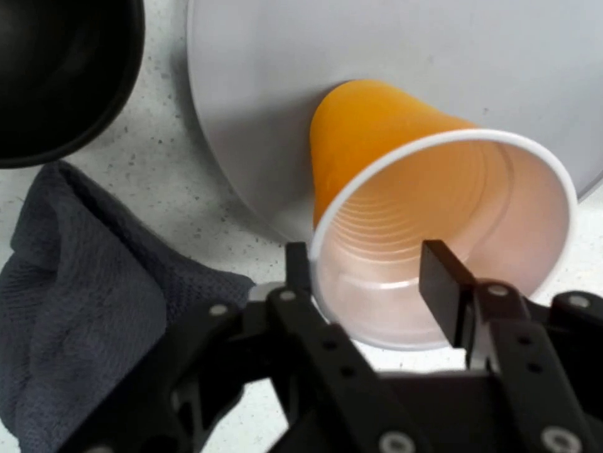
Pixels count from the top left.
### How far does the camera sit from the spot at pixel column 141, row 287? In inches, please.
10.1 inches or so.

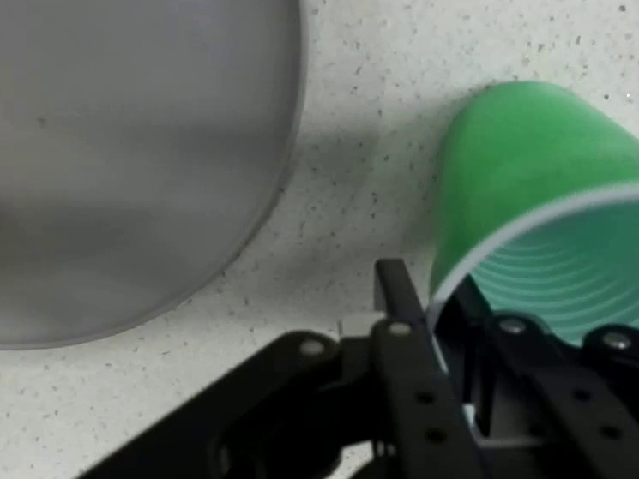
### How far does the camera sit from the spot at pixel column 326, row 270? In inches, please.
10.9 inches or so.

